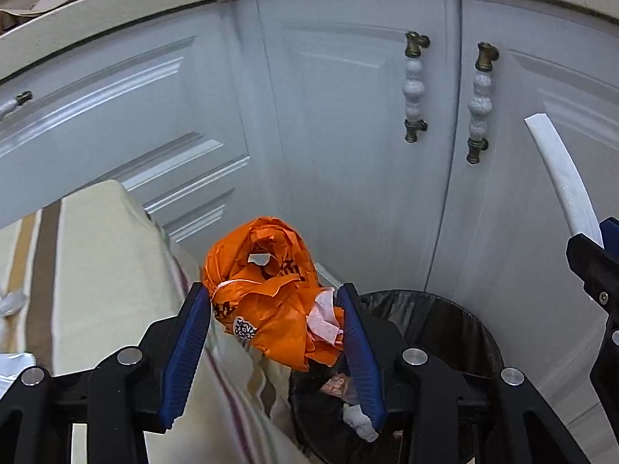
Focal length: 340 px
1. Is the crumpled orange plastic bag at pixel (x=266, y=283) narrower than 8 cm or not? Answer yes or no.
yes
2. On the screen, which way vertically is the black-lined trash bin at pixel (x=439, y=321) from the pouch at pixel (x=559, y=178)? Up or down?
down
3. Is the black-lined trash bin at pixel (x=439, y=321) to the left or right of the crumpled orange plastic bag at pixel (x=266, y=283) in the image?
right
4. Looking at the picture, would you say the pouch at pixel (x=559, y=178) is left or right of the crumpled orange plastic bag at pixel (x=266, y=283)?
right
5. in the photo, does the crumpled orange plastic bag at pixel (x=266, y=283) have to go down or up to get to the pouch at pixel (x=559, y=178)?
up
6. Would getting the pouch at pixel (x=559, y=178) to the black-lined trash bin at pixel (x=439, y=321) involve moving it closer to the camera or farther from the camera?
farther
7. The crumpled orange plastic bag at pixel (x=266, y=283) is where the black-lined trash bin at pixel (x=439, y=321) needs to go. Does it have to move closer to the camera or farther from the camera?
closer
